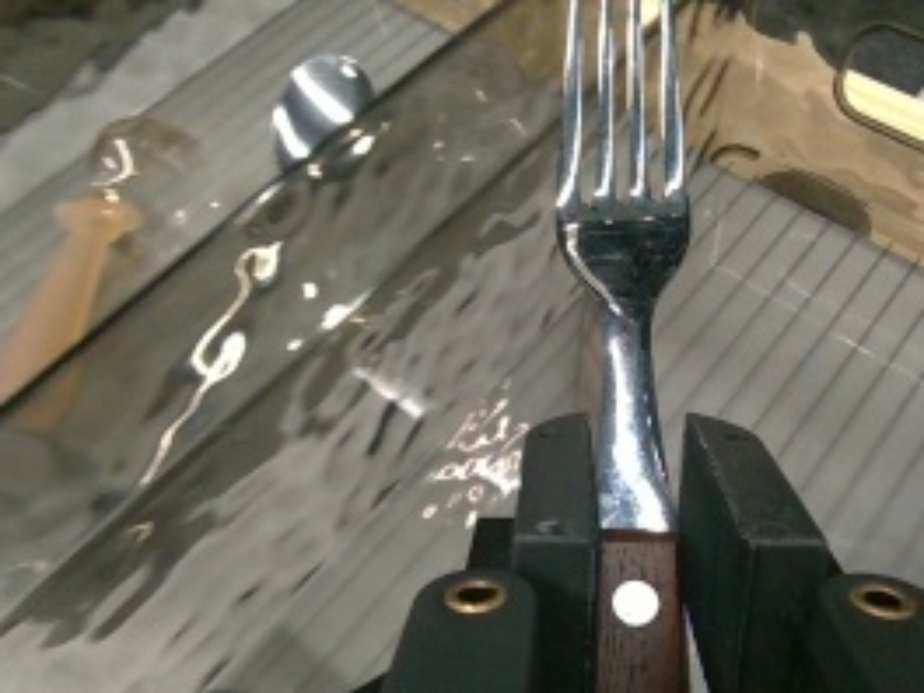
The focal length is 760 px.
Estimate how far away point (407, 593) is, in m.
0.199
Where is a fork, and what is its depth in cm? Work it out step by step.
Location: (617, 218)
Opposite edges: (572, 266), (677, 266)
Size in the image = 677 − 572 = 105 px
Real size ≈ 1.8 cm
Distance from the camera = focal length × real size ÷ size in the image = 760 × 1.8 ÷ 105 = 13.0 cm
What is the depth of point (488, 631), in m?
0.065
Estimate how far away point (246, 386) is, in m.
0.195
